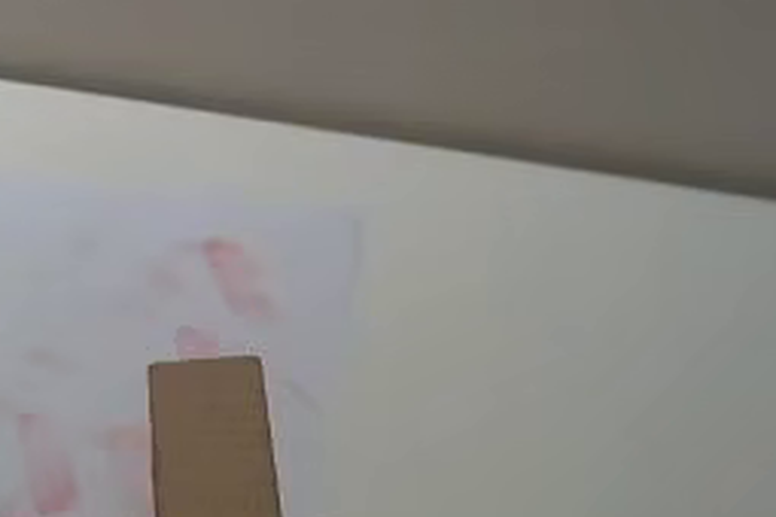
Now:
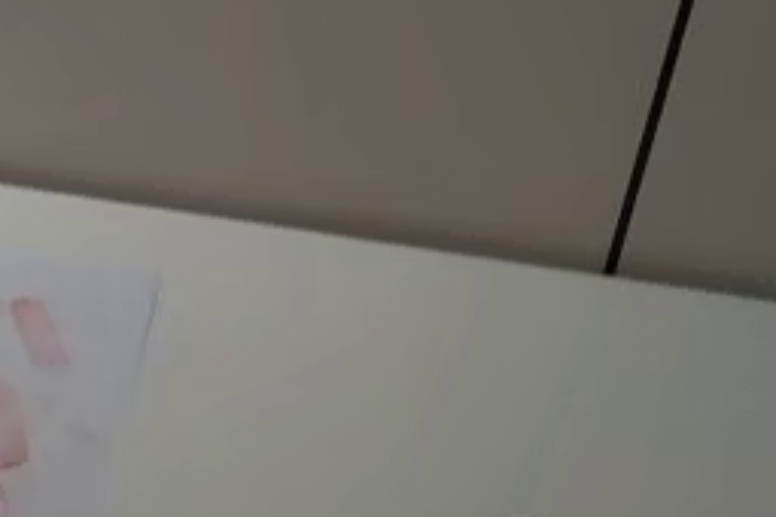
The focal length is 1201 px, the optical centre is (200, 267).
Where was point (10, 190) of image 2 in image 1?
[202, 125]
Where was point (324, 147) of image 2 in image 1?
[548, 75]
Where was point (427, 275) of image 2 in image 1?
[667, 216]
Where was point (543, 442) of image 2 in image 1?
out of view
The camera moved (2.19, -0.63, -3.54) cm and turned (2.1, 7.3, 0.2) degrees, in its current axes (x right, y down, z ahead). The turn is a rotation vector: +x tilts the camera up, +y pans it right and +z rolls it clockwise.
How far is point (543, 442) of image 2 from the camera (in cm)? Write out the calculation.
Match in image 1: out of view, so can't triangulate
Estimated depth ≈ 43.3 cm
